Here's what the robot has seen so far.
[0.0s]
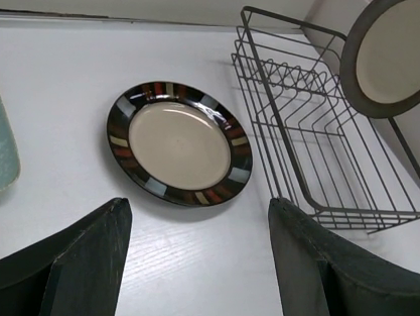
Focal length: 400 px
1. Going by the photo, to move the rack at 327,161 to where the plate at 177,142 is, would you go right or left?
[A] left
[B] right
A
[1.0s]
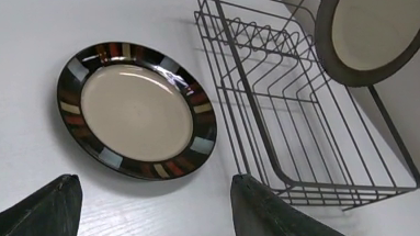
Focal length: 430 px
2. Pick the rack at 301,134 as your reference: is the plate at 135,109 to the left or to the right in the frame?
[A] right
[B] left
B
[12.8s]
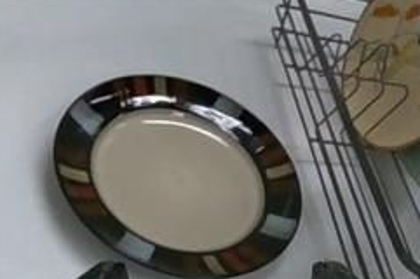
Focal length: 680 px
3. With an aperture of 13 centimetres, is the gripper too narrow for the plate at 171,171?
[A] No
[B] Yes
B
